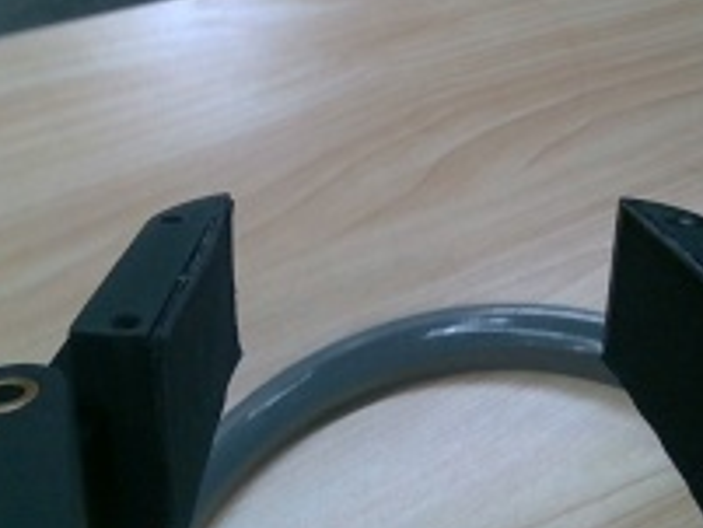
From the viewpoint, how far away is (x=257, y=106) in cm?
30.0

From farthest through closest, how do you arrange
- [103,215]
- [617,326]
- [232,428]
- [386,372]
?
[103,215]
[386,372]
[232,428]
[617,326]

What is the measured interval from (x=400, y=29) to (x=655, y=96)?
0.381 feet

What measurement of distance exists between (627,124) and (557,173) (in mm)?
47

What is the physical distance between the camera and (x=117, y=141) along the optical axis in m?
0.284

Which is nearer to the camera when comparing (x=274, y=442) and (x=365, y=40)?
(x=274, y=442)

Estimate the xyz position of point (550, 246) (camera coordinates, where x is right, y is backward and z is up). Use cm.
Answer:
(7.3, -27.8, 0.7)

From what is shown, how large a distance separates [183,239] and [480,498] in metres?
0.165

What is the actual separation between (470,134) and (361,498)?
0.151 meters

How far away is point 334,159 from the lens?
11.40 inches

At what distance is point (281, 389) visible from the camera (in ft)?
0.705

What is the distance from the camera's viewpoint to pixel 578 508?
22.8cm

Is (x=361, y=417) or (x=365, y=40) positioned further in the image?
(x=365, y=40)

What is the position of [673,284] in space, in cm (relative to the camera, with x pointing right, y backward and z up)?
(3.6, -8.6, -0.2)

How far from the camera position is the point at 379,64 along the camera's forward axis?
0.321m

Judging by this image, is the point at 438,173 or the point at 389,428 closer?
the point at 389,428

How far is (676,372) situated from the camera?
3.41 inches

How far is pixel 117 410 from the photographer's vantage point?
0.073 metres

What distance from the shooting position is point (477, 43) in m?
0.335

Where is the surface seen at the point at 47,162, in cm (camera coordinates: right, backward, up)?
(-11.1, -27.5, 3.7)

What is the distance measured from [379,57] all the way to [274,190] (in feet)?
0.283

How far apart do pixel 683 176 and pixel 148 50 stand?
225 millimetres

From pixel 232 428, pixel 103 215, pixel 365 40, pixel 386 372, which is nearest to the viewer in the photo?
pixel 232 428
